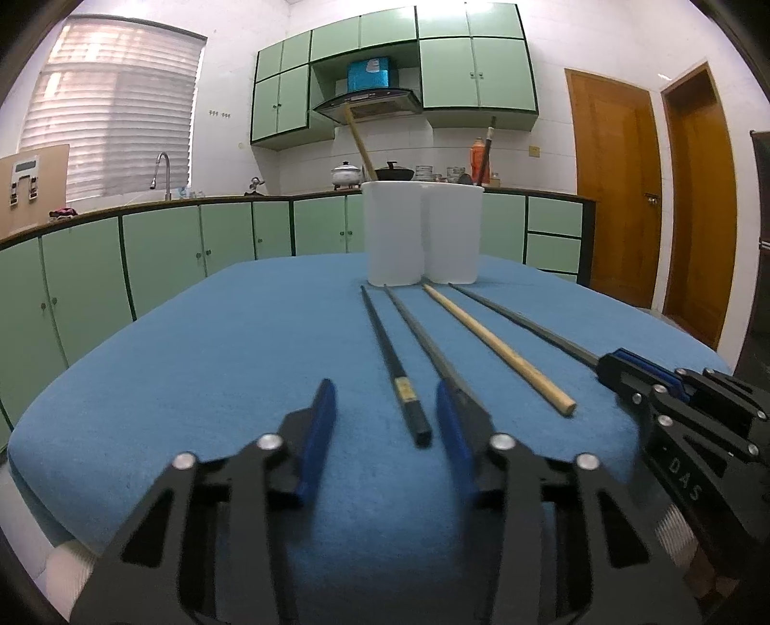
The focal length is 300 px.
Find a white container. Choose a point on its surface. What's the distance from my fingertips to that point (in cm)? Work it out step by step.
Where the fingertips would meet: at (387, 394), depth ≈ 13.1 cm
White container: at (391, 205), depth ≈ 31.8 cm
Forward = object depth − fingertip depth = 31.8 − 13.1 = 18.7 cm
Right of the fingertips ≈ 0.5 cm
Down from the fingertips ≈ -16.1 cm
Straight-line distance = √(forward² + right² + down²) = √(18.7² + 0.5² + (-16.1)²) = 24.7 cm
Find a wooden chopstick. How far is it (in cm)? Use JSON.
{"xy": [552, 393], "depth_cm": 12.3}
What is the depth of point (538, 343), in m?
0.188
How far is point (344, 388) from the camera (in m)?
0.144
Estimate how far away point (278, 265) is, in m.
0.513
